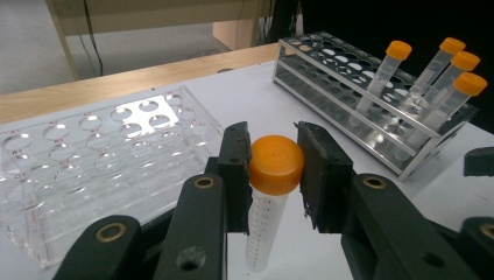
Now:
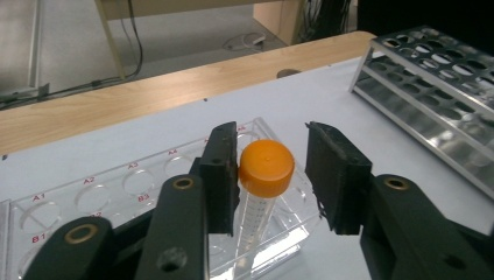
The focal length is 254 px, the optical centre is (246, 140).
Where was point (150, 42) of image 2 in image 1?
[111, 59]
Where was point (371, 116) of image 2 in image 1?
[287, 98]
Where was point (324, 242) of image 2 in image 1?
hidden
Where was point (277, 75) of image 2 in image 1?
[217, 72]
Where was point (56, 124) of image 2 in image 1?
[18, 111]
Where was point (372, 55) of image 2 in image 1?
[285, 52]
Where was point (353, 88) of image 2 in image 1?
[274, 79]
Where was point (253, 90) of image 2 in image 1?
[194, 82]
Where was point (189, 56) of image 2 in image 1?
hidden
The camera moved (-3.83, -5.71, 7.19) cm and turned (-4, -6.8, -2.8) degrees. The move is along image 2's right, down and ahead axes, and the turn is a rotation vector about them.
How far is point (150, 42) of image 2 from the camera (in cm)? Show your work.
Same point in image 1: (111, 59)
Lens distortion: small
Corrected for the turn = (111, 59) rotated by (4, 6.8, 2.8) degrees = (149, 38)
Shift in y = 38 − 42 = -4 px, too small to triangulate
Depth by eye ≈ 173.5 cm
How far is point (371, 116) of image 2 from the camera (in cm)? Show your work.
Same point in image 1: (287, 98)
Lens distortion: small
Corrected for the turn = (287, 98) rotated by (4, 6.8, 2.8) degrees = (322, 81)
Shift in x = 322 − 371 = -49 px
Pixels from centre = 322 − 246 = 76 px
Depth = (focal length × move right − pixels from centre × move ahead) / shift = (254 × (-3.83) − 76 × 7.19) / (-49) = (-972.82 − 546.44) / (-49) = -1519.26 / (-49) = 31.0 cm
